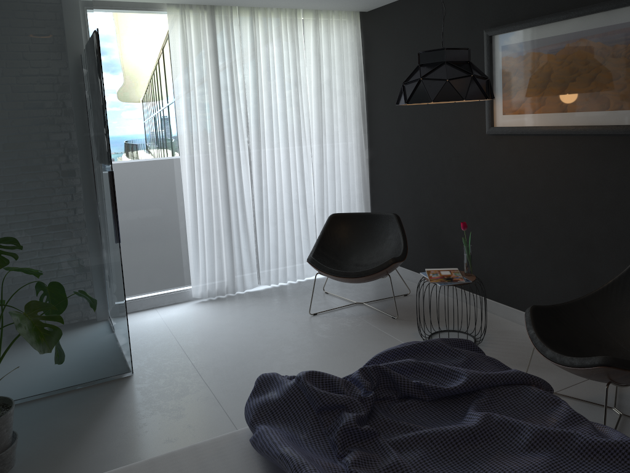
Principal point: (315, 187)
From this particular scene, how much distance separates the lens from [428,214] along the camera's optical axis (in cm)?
461

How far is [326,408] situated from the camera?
1.73 metres

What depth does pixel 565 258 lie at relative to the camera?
11.2ft

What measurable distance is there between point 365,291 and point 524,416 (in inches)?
120

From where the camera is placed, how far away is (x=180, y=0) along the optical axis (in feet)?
13.8

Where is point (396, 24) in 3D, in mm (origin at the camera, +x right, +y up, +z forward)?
(709, 1422, 4728)

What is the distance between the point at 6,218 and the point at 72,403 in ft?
3.61

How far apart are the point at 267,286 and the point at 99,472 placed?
2.66 meters

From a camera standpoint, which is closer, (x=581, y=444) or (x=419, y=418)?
(x=581, y=444)

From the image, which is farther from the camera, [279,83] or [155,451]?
[279,83]

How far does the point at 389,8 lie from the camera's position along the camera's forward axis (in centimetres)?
479

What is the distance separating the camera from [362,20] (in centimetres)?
521

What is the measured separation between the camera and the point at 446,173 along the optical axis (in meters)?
4.35

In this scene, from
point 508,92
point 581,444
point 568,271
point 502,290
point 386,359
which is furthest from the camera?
point 502,290

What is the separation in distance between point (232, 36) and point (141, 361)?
267 centimetres

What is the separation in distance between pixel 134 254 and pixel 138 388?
5.12ft

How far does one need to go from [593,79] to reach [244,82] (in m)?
2.74

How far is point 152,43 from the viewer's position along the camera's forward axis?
4.46 m

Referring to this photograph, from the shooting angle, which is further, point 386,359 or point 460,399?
point 386,359

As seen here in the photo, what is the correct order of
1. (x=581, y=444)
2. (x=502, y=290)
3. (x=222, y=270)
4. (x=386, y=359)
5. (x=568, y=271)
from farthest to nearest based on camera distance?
1. (x=222, y=270)
2. (x=502, y=290)
3. (x=568, y=271)
4. (x=386, y=359)
5. (x=581, y=444)

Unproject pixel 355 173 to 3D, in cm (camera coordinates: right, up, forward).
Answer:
(40, 14, 534)

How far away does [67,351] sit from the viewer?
126 inches

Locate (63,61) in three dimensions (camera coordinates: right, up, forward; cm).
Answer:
(-142, 71, 305)
